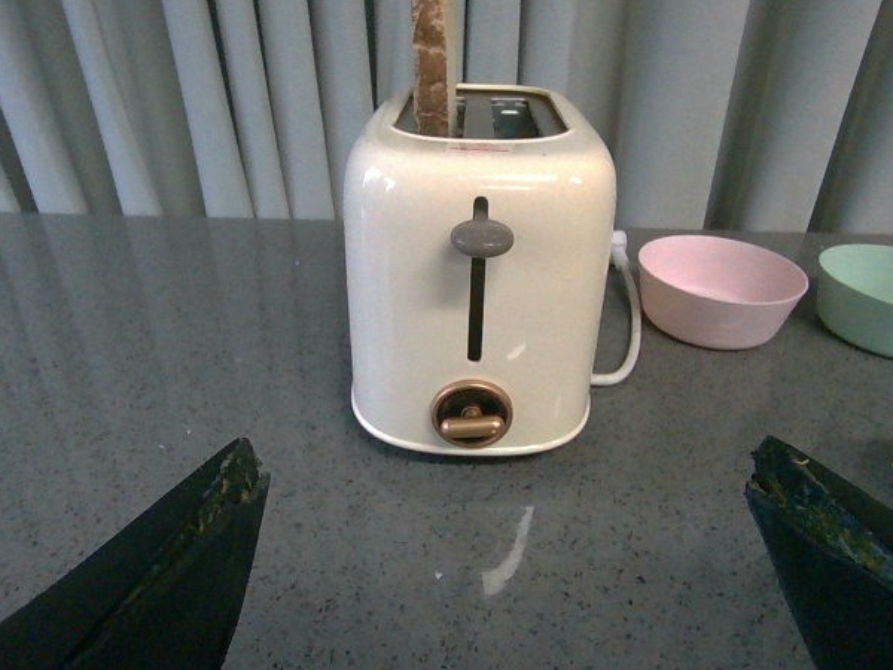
Sighting down the gripper, is the toaster located at (478,230) within 0.03 meters of that line? yep
Is the green bowl located at (868,319) at a distance of less than 0.19 meters from the tips of the gripper fingers? nope
How far past the fingertips, in the pointing direction, is the toaster located at (478,230)? Use a full sentence. The approach depth from the fingertips to the toaster located at (478,230) is about 0.136 meters.
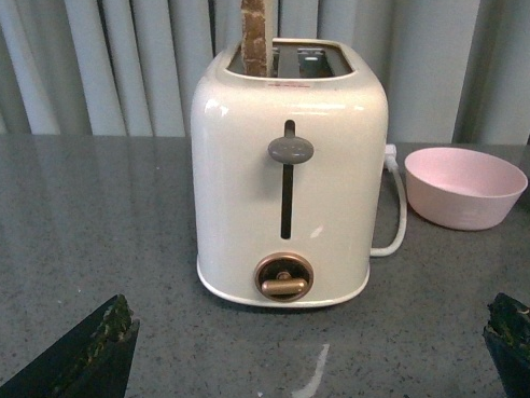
Is the toaster located at (288,145) at a distance of less than 0.3 meters from the tips of the gripper fingers? yep
